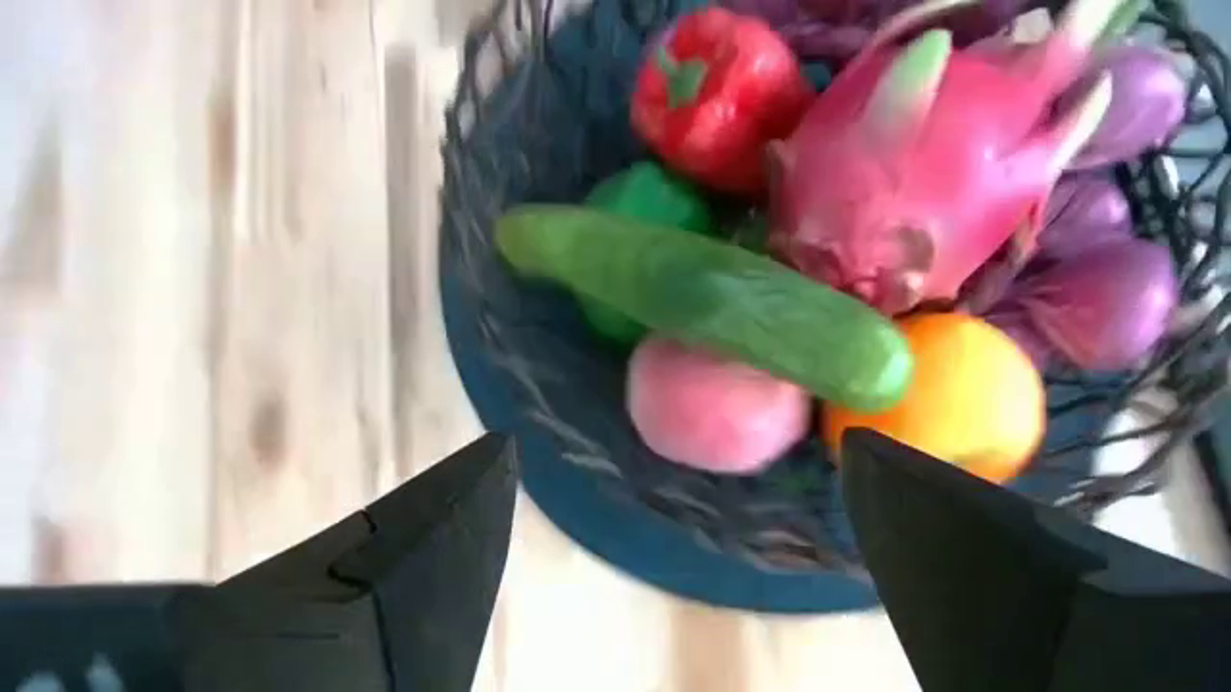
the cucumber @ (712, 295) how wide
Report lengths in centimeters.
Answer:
3.5
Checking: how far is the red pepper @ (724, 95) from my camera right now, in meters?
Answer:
0.244
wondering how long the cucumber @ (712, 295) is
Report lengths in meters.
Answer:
0.157
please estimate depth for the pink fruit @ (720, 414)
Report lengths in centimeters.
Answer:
22.8
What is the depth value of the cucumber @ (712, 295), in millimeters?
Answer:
203
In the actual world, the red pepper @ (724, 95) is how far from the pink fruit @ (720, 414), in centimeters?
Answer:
12.5
